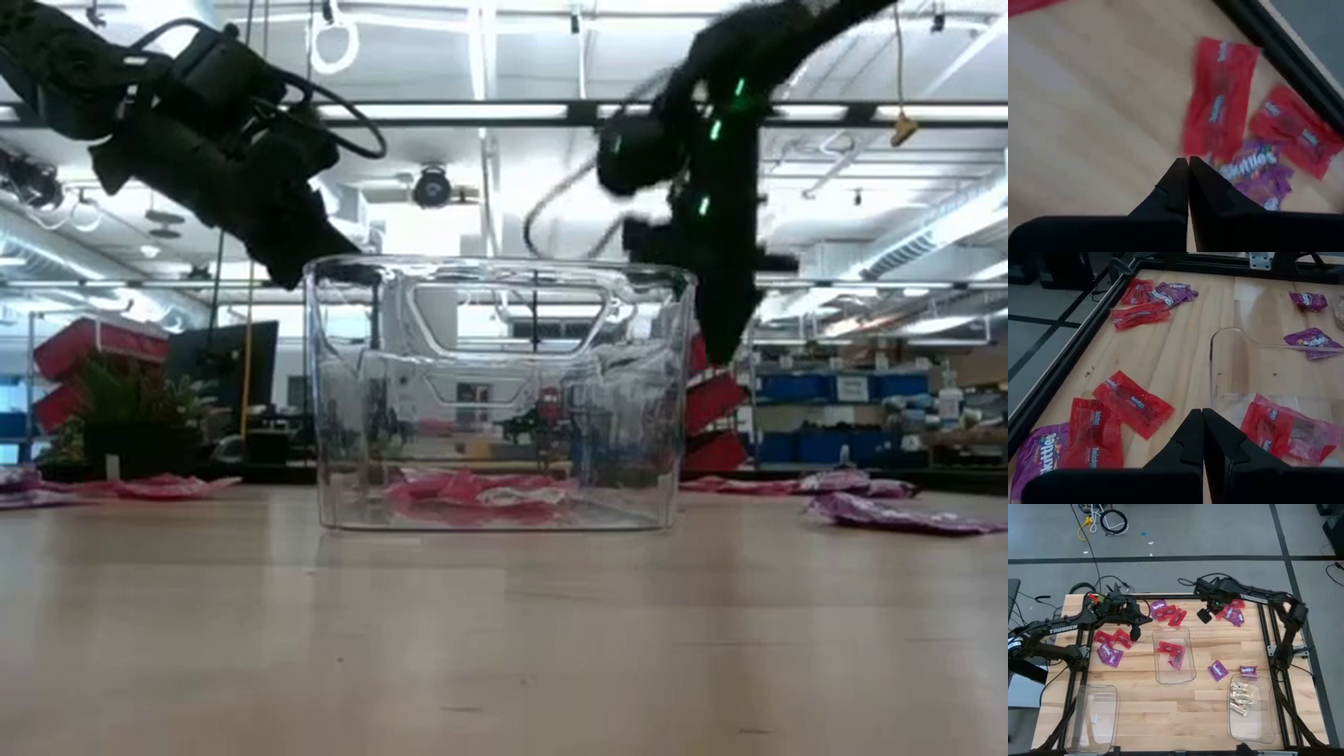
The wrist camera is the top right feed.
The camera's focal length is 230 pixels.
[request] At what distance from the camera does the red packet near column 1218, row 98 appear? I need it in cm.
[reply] The depth is 21.9 cm.
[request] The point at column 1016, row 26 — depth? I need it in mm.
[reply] 174 mm or so.
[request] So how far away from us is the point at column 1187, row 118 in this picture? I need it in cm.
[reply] 22.1 cm from the camera.
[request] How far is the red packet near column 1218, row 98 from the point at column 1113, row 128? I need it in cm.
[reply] I get 10.1 cm.
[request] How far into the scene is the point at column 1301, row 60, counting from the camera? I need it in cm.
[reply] Somewhere near 22.4 cm.
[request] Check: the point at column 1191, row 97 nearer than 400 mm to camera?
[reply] Yes
